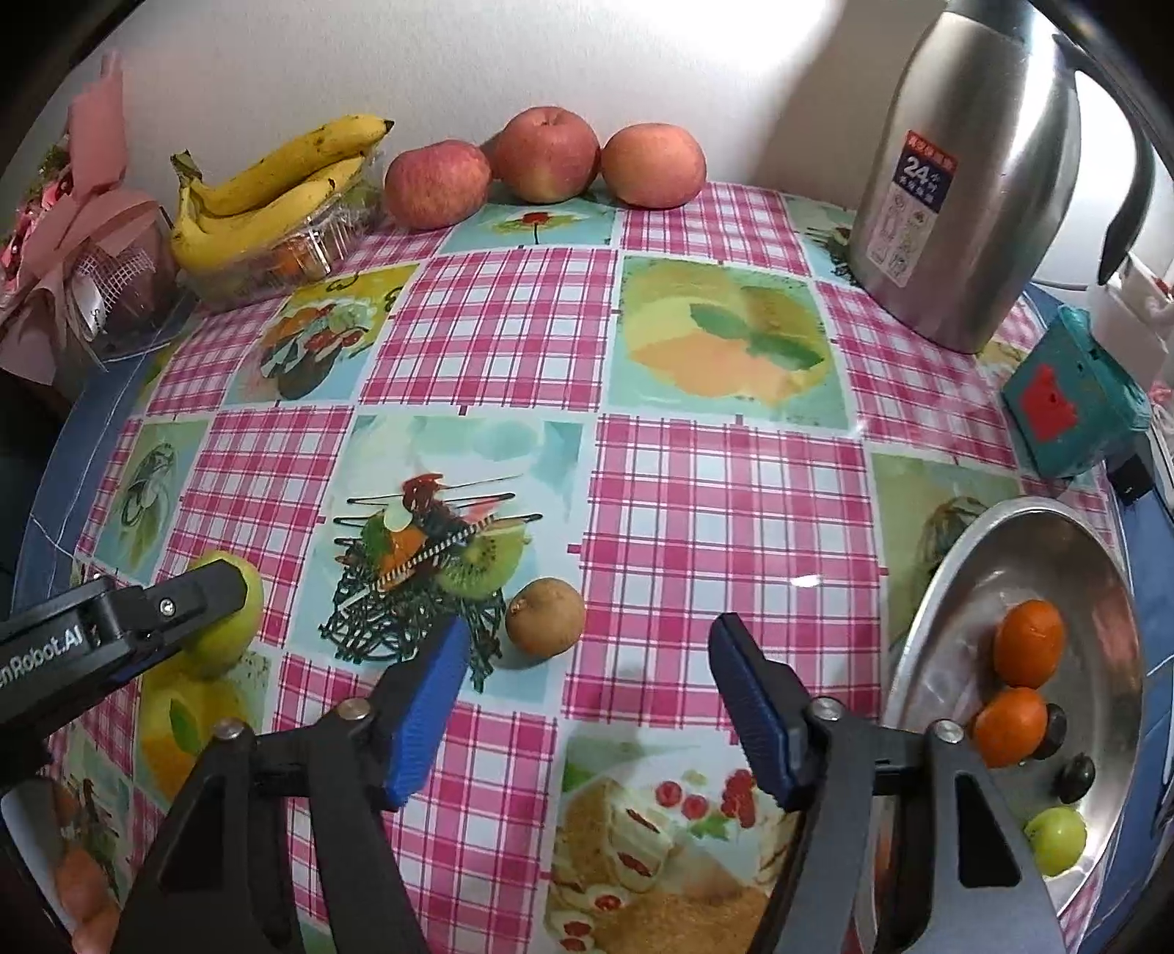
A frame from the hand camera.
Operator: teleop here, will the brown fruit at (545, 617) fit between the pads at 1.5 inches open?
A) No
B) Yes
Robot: B
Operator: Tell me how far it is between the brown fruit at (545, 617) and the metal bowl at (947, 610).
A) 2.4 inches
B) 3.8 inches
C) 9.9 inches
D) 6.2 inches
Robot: D
